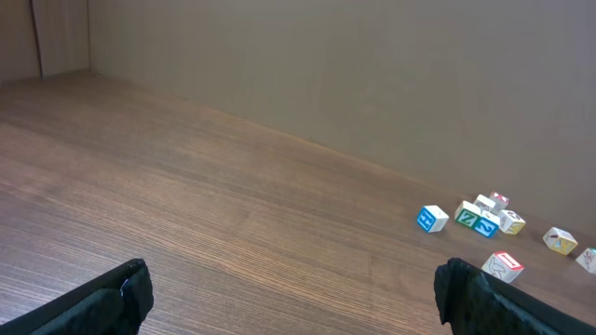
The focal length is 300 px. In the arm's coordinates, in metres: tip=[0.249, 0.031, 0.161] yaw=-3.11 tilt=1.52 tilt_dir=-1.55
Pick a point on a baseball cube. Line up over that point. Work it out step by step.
Baseball cube: pixel (501, 265)
Spot straight below the gripper: below the image
Gap right in the image: about 0.326 m
Gap up in the image: about 0.222 m
Image right, in the arm's axes = (cos(yaw), sin(yaw)) = (cos(-3.11), sin(-3.11)) = (-1.000, -0.032)
Image up, in the arm's axes = (-sin(yaw), cos(yaw)) = (0.032, -1.000)
Move = gap right * image right + gap up * image up = 0.326 * (-1.000, -0.032) + 0.222 * (0.032, -1.000) = (-0.319, -0.232) m
Target = tip + move = (0.249, 0.031) + (-0.319, -0.232) = (-0.070, -0.201) m
Distance to move = sqrt((-0.319)^2 + (-0.232)^2) = 0.394 m
Already lined up (within 0.02 m)? 0.394 >= 0.02, so no
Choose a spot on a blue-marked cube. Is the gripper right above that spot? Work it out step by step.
Blue-marked cube: pixel (433, 218)
Spot straight below the gripper: below the image
Gap right in the image: about 0.257 m
Gap up in the image: about 0.298 m
Image right, in the arm's axes = (cos(yaw), sin(yaw)) = (cos(-3.11), sin(-3.11)) = (-1.000, -0.032)
Image up, in the arm's axes = (-sin(yaw), cos(yaw)) = (0.032, -1.000)
Move = gap right * image right + gap up * image up = 0.257 * (-1.000, -0.032) + 0.298 * (0.032, -1.000) = (-0.247, -0.306) m
Target = tip + move = (0.249, 0.031) + (-0.247, -0.306) = (0.002, -0.275) m
Distance to move = sqrt((-0.247)^2 + (-0.306)^2) = 0.393 m
Lined up (within 0.02 m)? 0.393 >= 0.02, so no
